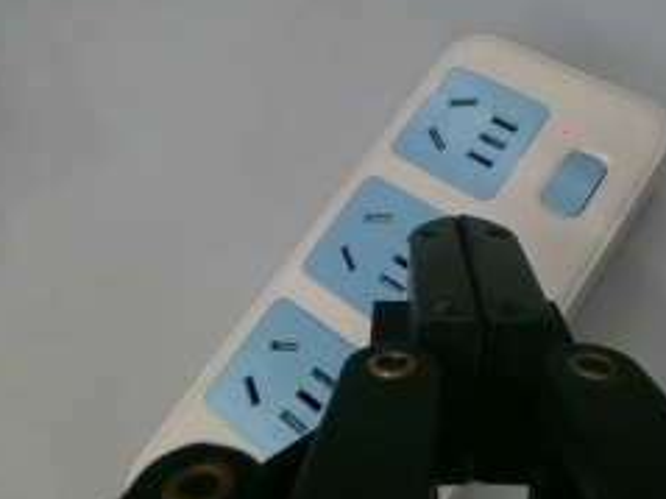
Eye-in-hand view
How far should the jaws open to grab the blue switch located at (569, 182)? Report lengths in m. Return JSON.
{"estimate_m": 0.011}

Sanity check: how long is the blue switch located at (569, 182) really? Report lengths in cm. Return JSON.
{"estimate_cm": 1.8}

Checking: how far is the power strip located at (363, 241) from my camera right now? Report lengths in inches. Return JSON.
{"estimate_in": 6.5}

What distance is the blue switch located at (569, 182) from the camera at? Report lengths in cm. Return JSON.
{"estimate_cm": 15.8}

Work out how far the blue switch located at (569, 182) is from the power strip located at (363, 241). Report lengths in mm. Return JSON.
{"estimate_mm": 57}

